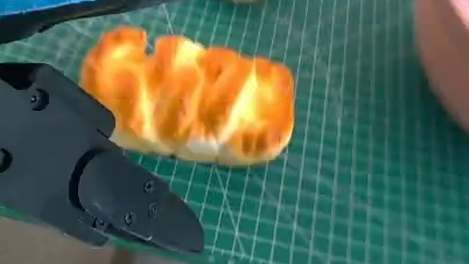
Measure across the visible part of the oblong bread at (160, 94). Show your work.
Real span: about 10.2 cm
Endpoints: (79, 79), (294, 119)
Span in the image = sqrt((294 - 79)^2 + (119 - 79)^2) = 219 px
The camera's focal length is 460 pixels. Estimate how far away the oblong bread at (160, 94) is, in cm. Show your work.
Distance from the camera = focal length * real span / span in the image = 460 * 10.2 / 219 = 21.4 cm
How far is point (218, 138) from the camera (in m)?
0.20
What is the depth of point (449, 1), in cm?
19.4
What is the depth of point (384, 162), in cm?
25.4
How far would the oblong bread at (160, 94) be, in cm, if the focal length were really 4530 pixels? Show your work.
Distance from the camera = focal length * real span / span in the image = 4530 * 10.2 / 219 = 211.0 cm
